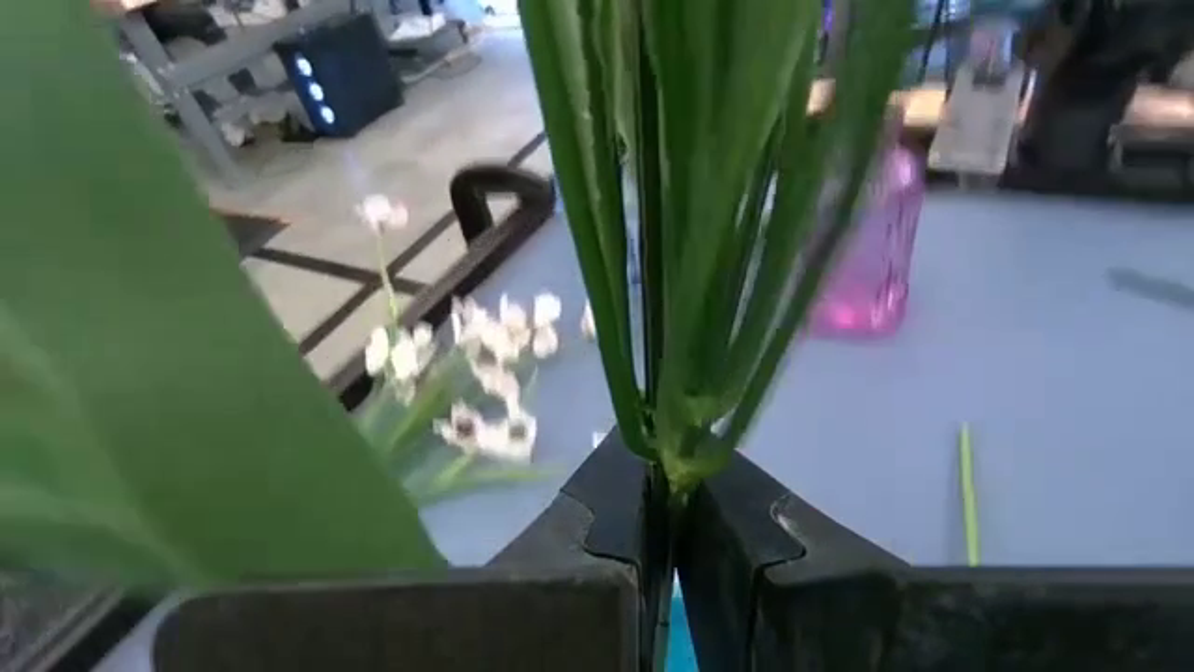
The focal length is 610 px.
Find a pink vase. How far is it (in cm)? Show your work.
Position in the image: (860, 308)
Endpoints: (848, 337), (921, 165)
Size in the image = √((921 − 848)² + (337 − 165)²) = 187 px
Real size ≈ 10.2 cm
Distance = focal length × real size ÷ size in the image = 610 × 10.2 ÷ 187 = 33.3 cm
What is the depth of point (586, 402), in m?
0.357
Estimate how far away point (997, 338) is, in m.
0.332
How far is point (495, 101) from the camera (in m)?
3.083
